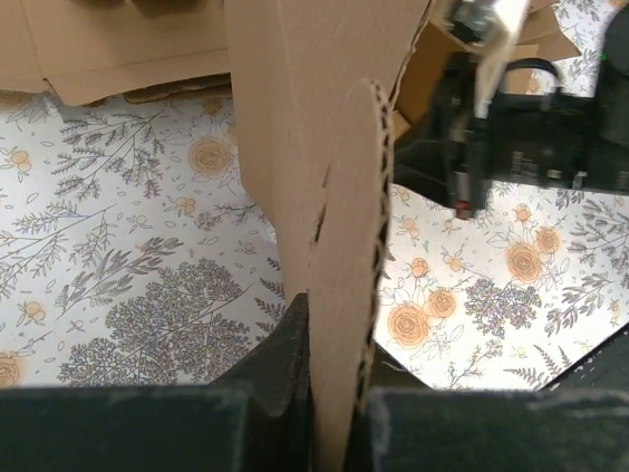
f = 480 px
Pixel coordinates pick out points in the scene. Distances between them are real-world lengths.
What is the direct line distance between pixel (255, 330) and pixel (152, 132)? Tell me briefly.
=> Roughly 204 mm.
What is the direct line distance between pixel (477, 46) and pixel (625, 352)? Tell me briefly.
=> Roughly 385 mm.
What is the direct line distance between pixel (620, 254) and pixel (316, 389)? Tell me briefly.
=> Roughly 548 mm.
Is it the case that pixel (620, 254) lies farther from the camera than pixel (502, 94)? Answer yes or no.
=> yes
